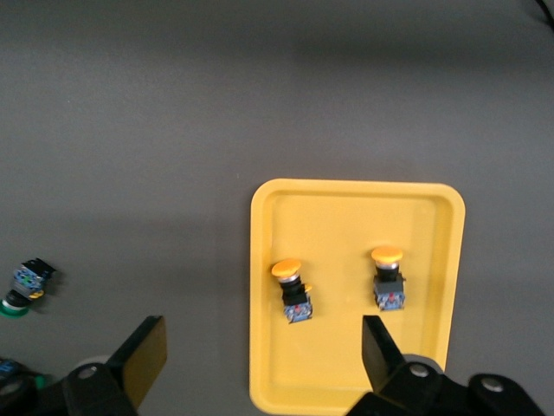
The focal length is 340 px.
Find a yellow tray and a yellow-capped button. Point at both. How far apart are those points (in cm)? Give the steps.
Yellow tray: pixel (325, 224), depth: about 45.1 cm
Yellow-capped button: pixel (287, 268), depth: about 43.3 cm
Gap in the image plane: about 7.5 cm
Depth gap = 45.1 - 43.3 = 1.8 cm
Total distance = sqrt(gap in the image plane^2 + depth gap^2) = sqrt(7.5^2 + 1.8^2) = 7.7 cm
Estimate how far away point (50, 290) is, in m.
0.488
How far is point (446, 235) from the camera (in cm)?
43.1
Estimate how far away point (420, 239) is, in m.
0.449
